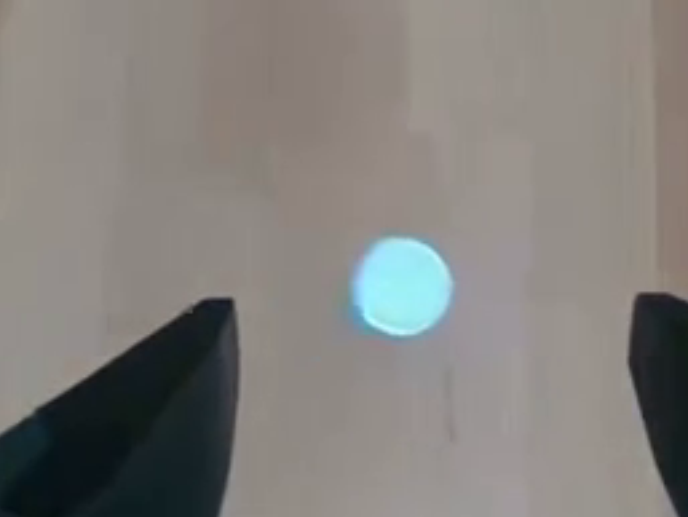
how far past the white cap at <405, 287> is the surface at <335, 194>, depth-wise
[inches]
2.5 inches.
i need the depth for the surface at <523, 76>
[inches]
12.3 inches.
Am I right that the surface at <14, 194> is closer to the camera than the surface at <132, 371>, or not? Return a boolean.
False
